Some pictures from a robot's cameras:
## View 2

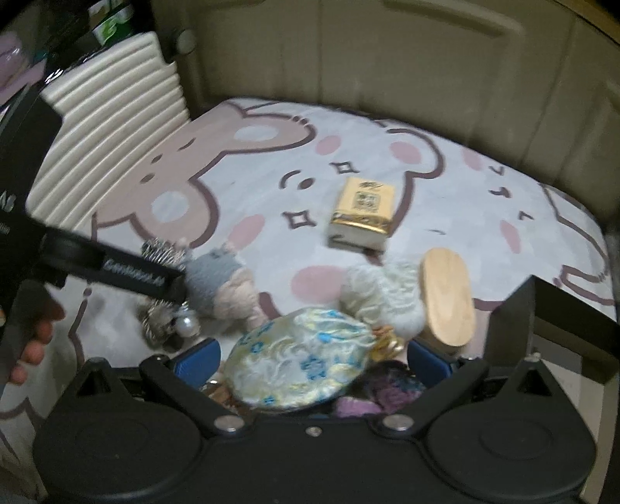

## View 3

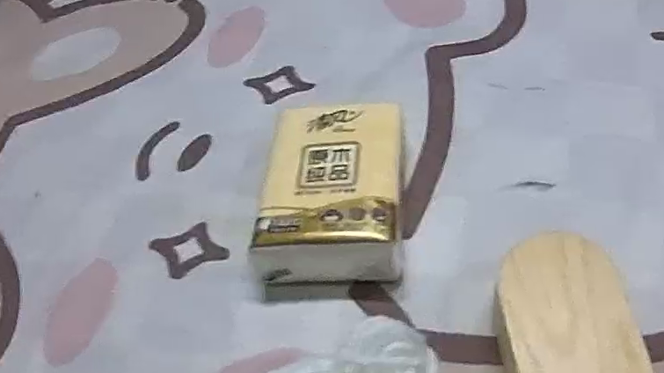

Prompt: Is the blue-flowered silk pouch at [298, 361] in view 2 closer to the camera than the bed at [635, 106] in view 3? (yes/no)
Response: Yes.

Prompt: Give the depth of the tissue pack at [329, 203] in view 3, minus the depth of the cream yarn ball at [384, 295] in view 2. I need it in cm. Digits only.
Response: 4

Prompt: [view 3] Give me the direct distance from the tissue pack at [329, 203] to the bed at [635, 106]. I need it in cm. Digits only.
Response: 16

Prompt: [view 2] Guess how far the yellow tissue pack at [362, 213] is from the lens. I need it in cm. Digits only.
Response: 27

